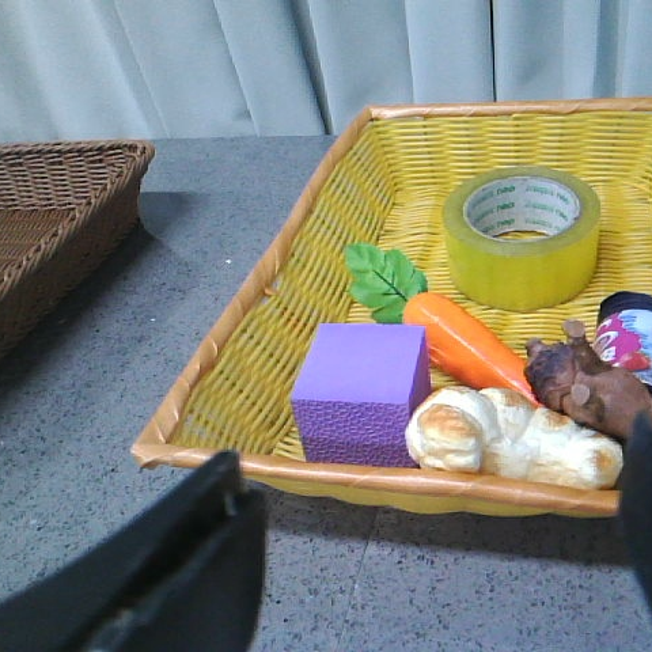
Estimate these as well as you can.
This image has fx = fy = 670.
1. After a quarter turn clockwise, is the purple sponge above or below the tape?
above
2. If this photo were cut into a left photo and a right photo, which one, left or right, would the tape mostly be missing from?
left
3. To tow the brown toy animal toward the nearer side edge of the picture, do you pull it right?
yes
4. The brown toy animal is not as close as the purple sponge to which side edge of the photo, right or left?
left
